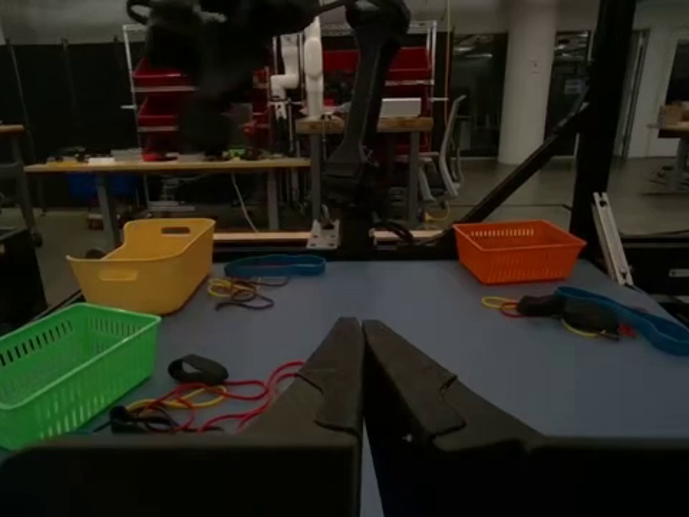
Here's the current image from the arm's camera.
Query: Up or down, and how much, to bring the fingers in line with the green basket at [45, 366] in the wrist camera picture (meters)?
Result: down: 0.189
Query: lateral offset of the green basket at [45, 366] from the end effector's fingertips. [meters]
Result: left: 0.278
Query: how much further forward from fingertips to the green basket at [45, 366]
[meters] Just the number.
Result: 0.283
